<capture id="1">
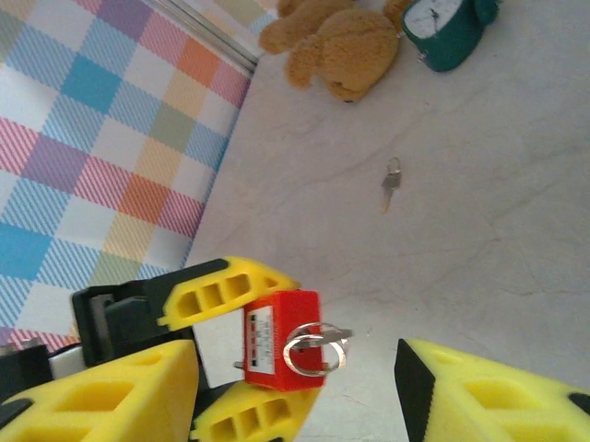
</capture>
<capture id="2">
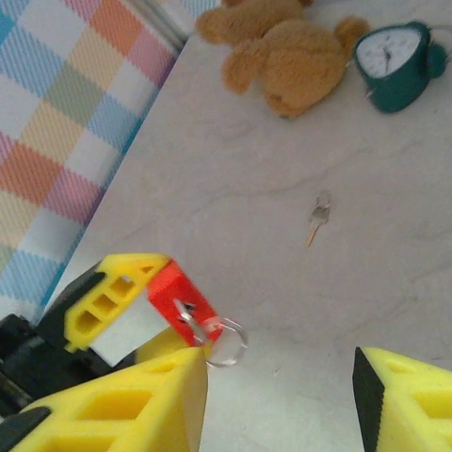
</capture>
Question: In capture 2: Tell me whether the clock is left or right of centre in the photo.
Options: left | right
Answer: right

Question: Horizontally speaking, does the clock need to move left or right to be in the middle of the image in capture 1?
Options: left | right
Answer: left

